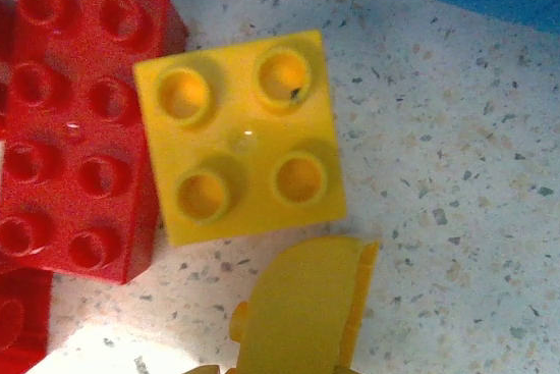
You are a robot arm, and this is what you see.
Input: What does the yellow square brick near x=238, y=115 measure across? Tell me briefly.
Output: The width of the yellow square brick near x=238, y=115 is 1.2 inches.
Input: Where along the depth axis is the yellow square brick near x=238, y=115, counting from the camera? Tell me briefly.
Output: The yellow square brick near x=238, y=115 appears at a camera distance of 2.6 inches.
